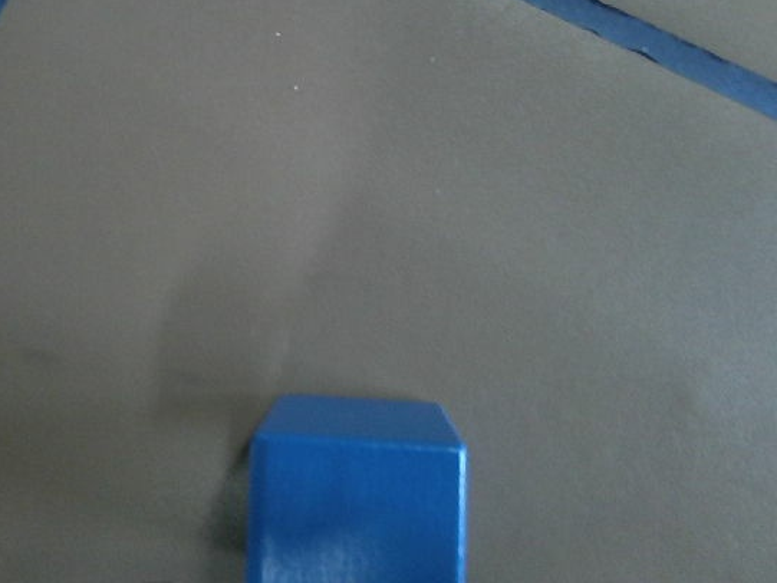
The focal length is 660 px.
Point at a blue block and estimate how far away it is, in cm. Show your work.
Position in the image: (361, 481)
Opposite edges: (250, 489), (466, 489)
Span in the image = 466 − 250 = 216 px
Real span ≈ 4.9 cm
Distance = focal length × real span / span in the image = 660 × 4.9 / 216 = 15.0 cm
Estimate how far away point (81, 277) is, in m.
0.21
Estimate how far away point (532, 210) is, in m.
0.20
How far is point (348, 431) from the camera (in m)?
0.16
